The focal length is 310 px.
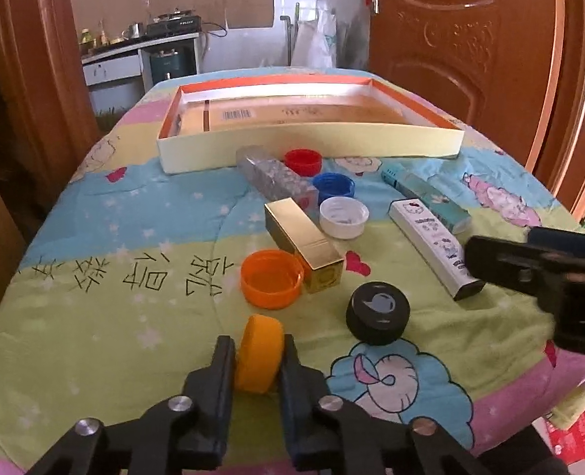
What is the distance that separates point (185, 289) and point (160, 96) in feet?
1.56

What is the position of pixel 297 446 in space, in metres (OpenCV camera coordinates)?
(0.003, 0.051, 0.062)

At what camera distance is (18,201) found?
178mm

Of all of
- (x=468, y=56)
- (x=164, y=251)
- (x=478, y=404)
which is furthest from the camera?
(x=468, y=56)

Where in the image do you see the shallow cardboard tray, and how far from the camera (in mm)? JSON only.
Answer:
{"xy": [326, 138], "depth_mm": 252}

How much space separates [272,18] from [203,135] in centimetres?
217.0

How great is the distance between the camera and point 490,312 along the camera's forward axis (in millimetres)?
142

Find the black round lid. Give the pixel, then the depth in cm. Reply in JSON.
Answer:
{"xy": [378, 312], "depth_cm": 12.9}

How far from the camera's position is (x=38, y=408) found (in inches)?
3.33

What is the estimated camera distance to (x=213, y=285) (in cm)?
15.0

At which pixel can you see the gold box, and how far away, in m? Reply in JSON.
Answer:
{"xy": [305, 244], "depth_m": 0.154}

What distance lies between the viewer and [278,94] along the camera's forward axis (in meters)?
0.42

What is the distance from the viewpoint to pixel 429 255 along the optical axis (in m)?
0.17

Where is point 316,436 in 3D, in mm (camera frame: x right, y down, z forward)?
(7, 50, 66)

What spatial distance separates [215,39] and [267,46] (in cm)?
37.6

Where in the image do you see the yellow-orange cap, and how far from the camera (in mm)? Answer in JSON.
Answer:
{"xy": [260, 352], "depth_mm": 96}

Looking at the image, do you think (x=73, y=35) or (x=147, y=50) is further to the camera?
(x=147, y=50)

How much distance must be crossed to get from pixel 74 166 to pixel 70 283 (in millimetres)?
198

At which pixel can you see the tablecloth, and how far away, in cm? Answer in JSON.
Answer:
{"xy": [101, 306], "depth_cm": 13.3}

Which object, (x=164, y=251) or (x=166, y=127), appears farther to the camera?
(x=166, y=127)

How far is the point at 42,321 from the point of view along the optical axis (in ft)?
0.39

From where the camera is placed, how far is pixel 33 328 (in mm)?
116
